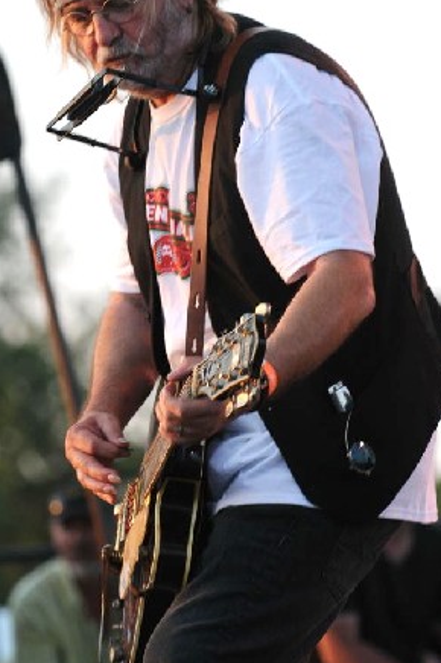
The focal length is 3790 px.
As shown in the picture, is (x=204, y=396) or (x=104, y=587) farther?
(x=104, y=587)

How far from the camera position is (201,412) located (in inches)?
272

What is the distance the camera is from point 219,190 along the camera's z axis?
25.1 ft

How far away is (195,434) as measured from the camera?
6.99 metres

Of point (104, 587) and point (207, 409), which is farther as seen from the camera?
point (104, 587)

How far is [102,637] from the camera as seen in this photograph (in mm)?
8166

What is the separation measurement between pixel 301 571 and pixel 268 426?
12.6 inches

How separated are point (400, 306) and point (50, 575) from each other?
8209 mm

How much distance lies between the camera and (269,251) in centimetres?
740

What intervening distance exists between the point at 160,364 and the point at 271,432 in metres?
1.16

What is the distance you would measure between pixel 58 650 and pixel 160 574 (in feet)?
26.8

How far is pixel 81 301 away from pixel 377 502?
6811 centimetres

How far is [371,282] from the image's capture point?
7.33 meters

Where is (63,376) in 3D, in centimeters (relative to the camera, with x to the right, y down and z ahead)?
(-54, 15, 1308)

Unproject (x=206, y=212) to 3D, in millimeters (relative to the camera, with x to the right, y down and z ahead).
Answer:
(-29, -243, 7696)

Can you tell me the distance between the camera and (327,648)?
1522 cm

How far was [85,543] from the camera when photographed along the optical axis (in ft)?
51.9

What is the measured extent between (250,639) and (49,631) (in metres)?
8.43

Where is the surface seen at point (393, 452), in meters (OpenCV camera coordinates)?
(0.34, 0.24, 7.46)

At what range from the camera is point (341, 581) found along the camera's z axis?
7.53 m
